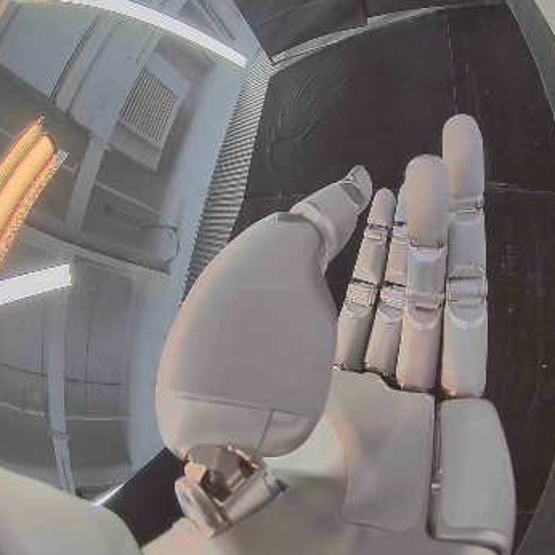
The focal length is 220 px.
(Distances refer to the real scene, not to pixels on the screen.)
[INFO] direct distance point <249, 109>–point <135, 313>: 58.6in
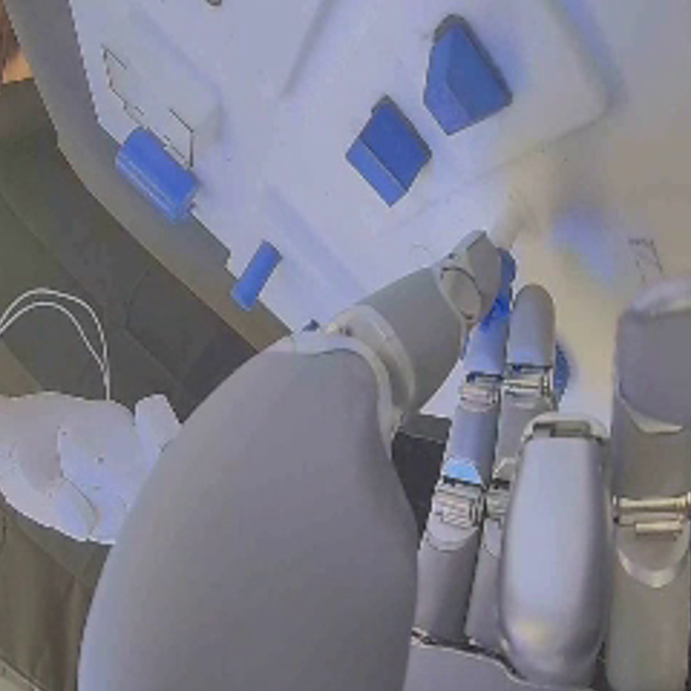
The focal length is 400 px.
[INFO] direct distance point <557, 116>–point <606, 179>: 0.9in
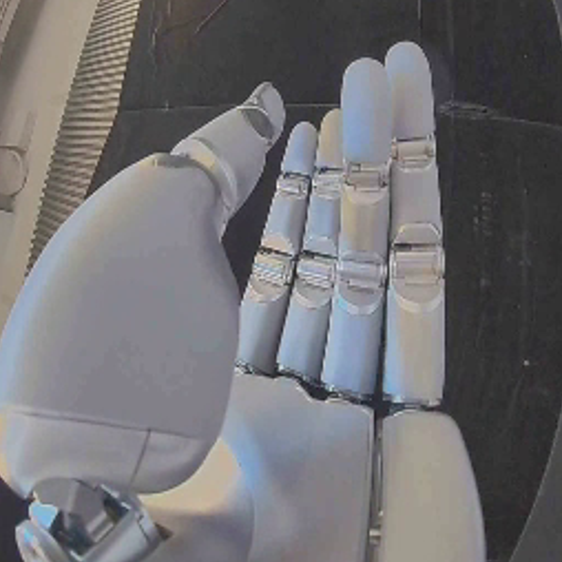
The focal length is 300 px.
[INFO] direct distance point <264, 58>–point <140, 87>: 17.9in
